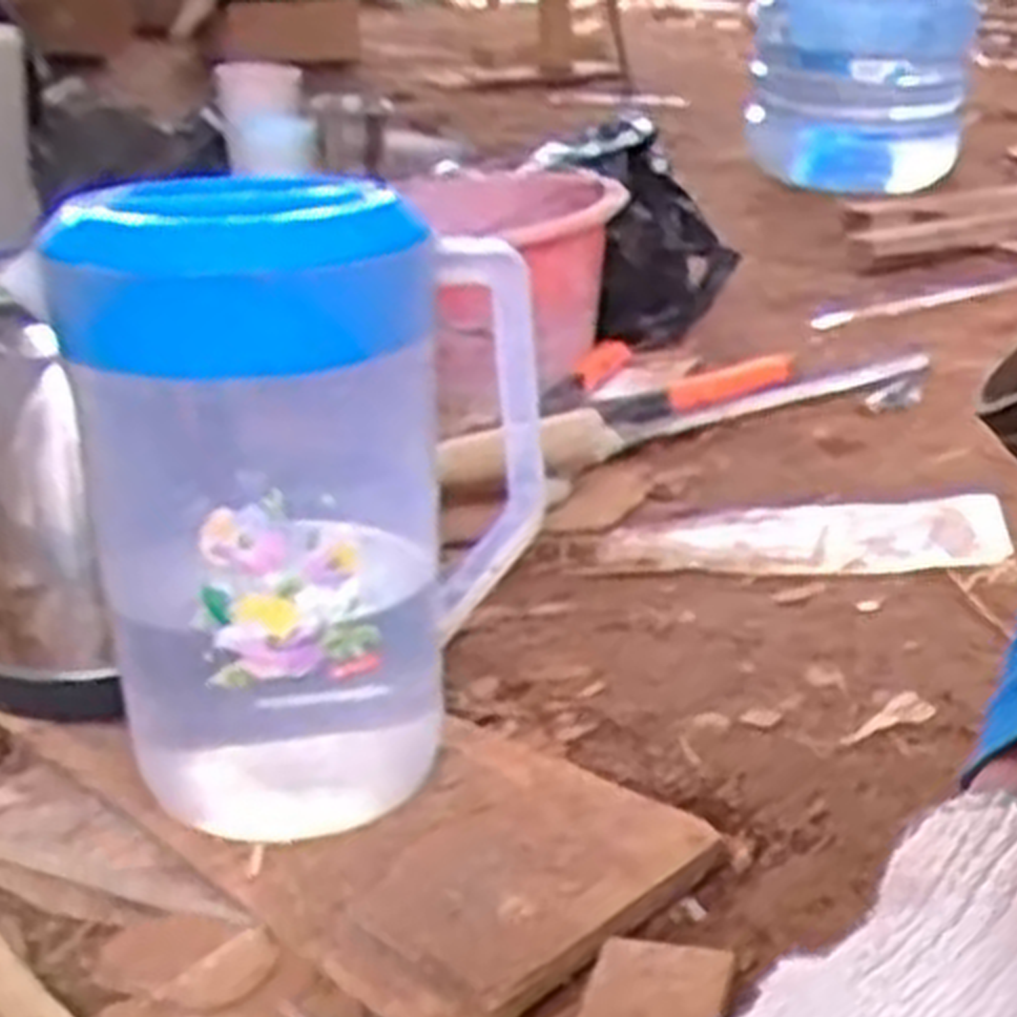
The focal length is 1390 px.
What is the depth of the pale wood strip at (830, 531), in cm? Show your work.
Endpoints: (593, 555), (1009, 528)
Actual size ≈ 25.5 cm
Size in pixels = √((1009 - 593)² + (555 - 528)²) = 417 px
Depth = focal length × actual size / size in pixels = 1390 × 25.5 / 417 = 85.0 cm
